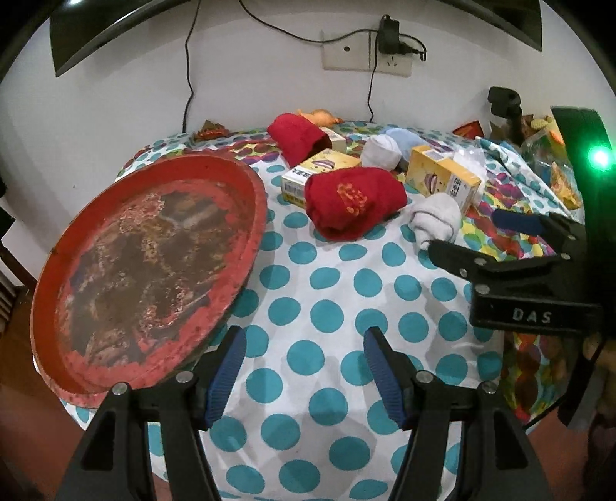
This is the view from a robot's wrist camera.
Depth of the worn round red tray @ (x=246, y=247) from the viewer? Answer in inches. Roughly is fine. ~6 in
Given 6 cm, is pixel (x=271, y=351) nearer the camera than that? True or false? false
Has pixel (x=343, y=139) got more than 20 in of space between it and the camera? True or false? false
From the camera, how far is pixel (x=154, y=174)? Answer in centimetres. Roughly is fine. ~29 cm
